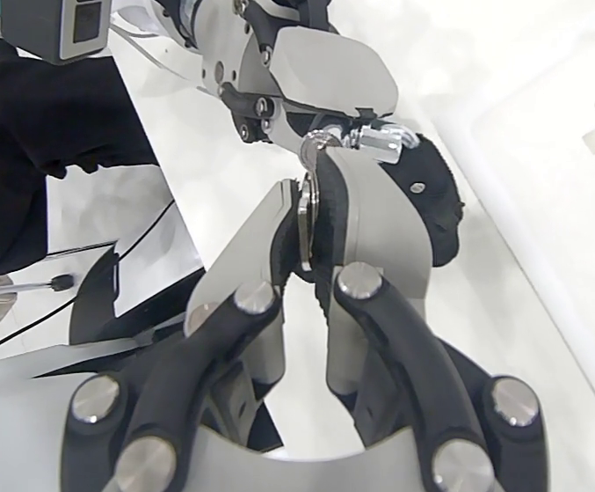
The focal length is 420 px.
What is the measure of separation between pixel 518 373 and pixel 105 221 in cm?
128.4

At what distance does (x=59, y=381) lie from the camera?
0.440 metres

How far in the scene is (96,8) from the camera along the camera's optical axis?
0.580 ft

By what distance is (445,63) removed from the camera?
0.977ft

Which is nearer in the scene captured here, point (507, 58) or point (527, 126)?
point (527, 126)

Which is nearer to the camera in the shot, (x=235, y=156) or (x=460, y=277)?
(x=460, y=277)

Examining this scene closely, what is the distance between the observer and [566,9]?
0.837 ft

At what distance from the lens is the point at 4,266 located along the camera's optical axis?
30.73 inches

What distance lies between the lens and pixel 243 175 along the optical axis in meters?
0.399

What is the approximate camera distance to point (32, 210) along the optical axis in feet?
2.497

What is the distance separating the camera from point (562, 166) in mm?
244

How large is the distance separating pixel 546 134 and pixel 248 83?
0.186 m

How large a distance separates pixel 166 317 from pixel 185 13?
0.717 m

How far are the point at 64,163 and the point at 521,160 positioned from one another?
0.607m

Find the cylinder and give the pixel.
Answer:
[381,139]

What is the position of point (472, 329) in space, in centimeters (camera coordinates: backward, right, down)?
(-32.0, 12.9, 6.5)

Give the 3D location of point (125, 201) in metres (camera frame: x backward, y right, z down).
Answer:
(-1.283, -0.535, -0.129)

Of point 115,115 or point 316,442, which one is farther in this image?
point 115,115
